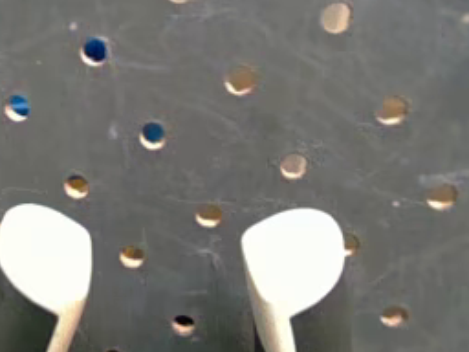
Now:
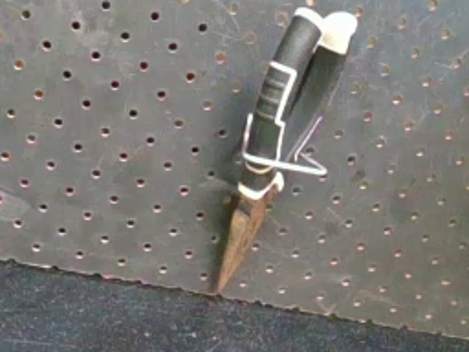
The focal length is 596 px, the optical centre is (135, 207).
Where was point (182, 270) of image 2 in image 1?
out of view
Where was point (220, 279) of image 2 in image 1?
out of view
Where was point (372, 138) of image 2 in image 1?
out of view
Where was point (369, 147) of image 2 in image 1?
out of view
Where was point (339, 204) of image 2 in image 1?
out of view
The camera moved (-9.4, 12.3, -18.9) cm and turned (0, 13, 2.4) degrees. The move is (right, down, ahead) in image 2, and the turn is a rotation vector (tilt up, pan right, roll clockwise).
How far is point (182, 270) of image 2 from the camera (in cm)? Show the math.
Same point in image 1: out of view, so can't triangulate
Depth ~ 36.9 cm
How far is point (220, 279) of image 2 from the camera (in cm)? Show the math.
Same point in image 1: out of view, so can't triangulate
Depth ~ 37.1 cm
